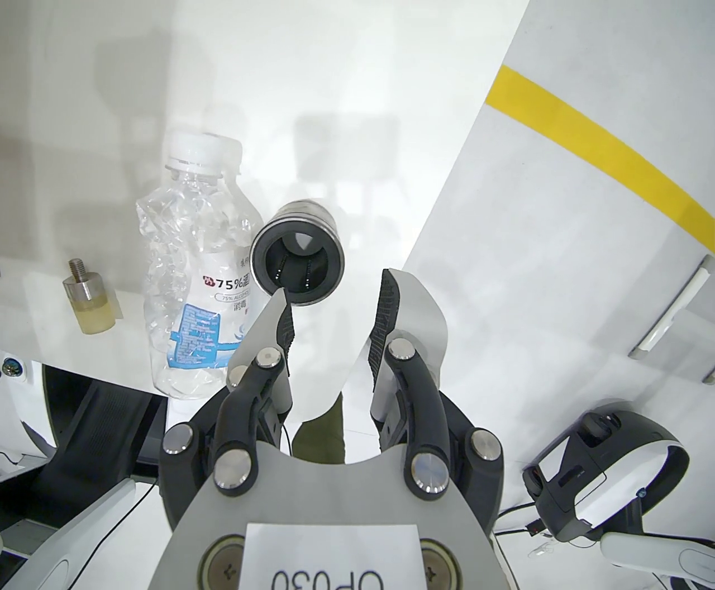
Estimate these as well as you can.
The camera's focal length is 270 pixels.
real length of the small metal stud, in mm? 61
